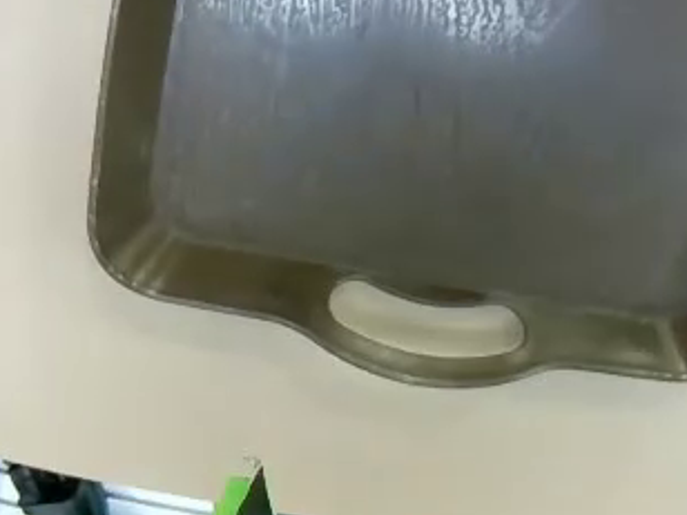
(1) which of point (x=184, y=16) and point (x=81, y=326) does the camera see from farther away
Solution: Point (x=81, y=326)
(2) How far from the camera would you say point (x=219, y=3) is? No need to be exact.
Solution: ~31 centimeters
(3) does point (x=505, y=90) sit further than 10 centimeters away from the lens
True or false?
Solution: True
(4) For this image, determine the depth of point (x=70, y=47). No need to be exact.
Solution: ~32 centimeters
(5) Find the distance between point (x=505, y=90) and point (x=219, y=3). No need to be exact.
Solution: ~12 centimeters
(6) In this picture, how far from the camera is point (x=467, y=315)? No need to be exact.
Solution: ~35 centimeters
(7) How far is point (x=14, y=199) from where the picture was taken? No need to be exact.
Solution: ~34 centimeters
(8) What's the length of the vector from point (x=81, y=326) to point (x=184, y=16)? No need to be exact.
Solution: ~15 centimeters
